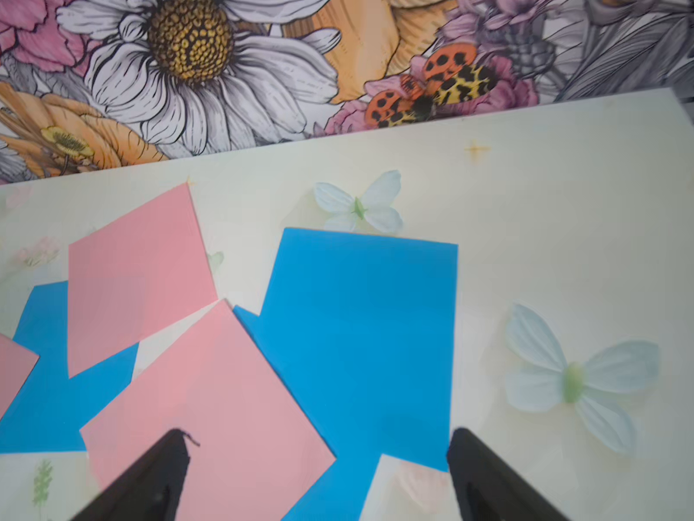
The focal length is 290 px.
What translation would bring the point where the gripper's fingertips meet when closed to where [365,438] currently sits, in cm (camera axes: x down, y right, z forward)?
(9.1, 2.4, 15.9)

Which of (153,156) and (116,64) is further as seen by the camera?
(153,156)

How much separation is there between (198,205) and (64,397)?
0.26 m

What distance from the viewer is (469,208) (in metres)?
0.35

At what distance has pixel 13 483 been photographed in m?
0.26

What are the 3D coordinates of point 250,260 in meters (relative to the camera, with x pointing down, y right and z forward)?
(0.001, -0.120, 0.345)

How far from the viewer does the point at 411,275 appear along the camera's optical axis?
1.042 feet

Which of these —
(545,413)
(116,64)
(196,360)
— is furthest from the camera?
(116,64)

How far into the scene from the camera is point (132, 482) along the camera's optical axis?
63 mm

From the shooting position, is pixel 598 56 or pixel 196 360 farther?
pixel 598 56

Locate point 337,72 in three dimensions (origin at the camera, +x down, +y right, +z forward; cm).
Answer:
(-21.3, -1.4, 36.5)

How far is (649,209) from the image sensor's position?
0.33 m

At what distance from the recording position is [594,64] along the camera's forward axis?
38.1 cm

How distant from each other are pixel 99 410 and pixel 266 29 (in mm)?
425

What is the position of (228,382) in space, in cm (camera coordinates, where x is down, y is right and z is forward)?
(11.6, -12.1, 28.2)

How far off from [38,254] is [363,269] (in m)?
0.48

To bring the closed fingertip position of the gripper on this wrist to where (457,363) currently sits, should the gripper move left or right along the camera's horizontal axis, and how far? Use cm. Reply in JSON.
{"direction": "right", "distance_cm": 10.9}

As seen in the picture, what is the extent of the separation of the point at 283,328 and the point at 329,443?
0.363 feet

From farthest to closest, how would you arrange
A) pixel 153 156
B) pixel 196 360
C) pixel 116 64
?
pixel 153 156 > pixel 116 64 > pixel 196 360

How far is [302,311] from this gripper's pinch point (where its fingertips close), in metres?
0.22

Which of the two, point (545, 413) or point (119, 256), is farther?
point (119, 256)

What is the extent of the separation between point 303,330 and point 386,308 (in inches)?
3.50

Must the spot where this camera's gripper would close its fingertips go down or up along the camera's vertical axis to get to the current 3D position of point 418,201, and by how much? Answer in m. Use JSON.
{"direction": "up", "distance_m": 0.119}

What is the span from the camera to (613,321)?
0.929 feet

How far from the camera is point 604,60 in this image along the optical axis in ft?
1.24

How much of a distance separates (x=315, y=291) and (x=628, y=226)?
0.32 meters

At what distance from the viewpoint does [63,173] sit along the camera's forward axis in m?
0.48
